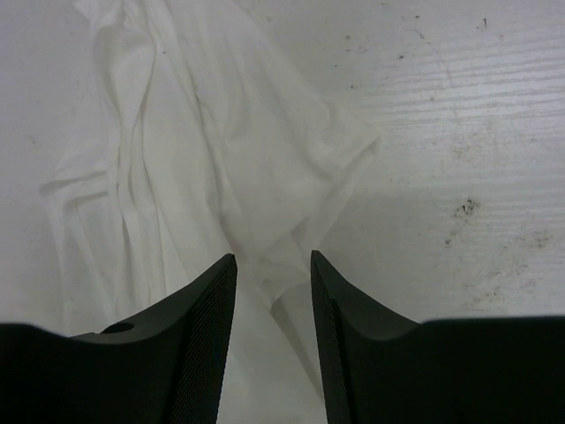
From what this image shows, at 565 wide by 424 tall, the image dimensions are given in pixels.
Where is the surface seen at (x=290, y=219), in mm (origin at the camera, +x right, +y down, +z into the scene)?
(3, 2, 187)

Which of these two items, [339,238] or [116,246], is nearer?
[339,238]

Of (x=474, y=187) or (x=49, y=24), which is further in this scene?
(x=49, y=24)

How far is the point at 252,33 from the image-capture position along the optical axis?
181mm

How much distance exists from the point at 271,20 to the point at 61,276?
0.225m

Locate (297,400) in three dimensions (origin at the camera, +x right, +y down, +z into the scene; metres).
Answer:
(0.008, 0.107, 0.199)

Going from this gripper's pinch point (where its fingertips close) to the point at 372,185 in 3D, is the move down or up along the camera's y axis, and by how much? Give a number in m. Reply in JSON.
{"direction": "up", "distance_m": 0.034}

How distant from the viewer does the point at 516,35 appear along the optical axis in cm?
14.3

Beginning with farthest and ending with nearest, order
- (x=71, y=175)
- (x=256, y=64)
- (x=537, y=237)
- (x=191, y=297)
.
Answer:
(x=71, y=175), (x=256, y=64), (x=537, y=237), (x=191, y=297)

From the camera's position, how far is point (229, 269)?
0.128 meters

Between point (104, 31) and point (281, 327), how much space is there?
0.208 metres

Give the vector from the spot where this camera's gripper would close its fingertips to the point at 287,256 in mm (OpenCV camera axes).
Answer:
(7, 3, 41)

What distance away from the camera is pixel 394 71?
16.1 centimetres

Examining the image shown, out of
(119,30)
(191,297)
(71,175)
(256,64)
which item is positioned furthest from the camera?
(71,175)

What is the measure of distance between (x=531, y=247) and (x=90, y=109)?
0.259 m

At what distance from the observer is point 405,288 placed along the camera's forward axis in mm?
171

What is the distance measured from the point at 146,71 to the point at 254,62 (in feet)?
0.230

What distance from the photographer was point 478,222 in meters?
0.157

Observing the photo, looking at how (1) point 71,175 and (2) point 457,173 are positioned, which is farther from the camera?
(1) point 71,175

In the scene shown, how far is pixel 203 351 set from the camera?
0.295 ft

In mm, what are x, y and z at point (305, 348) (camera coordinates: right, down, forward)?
(12, 74, 193)

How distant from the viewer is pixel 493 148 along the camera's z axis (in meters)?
0.151

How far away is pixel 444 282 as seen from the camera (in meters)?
0.165

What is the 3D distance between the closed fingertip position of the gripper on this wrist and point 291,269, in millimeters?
43

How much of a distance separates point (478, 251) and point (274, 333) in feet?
0.375

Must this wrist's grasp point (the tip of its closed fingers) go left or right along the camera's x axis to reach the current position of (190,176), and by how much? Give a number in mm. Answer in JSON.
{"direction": "left", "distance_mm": 50}

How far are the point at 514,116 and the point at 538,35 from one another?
0.106 feet
